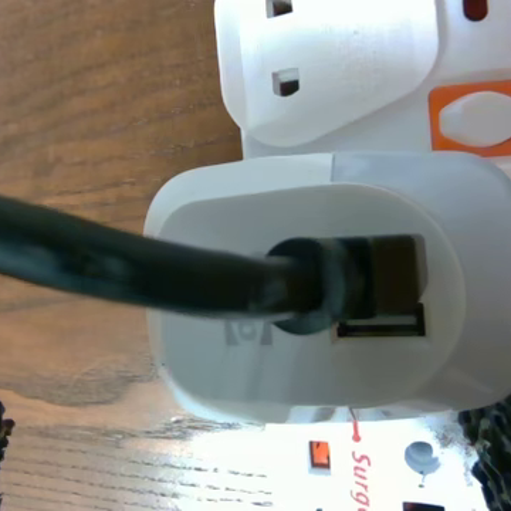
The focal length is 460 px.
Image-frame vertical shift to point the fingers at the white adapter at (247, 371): up
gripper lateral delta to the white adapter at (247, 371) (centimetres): right 0.6
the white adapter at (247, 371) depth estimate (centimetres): 8.1
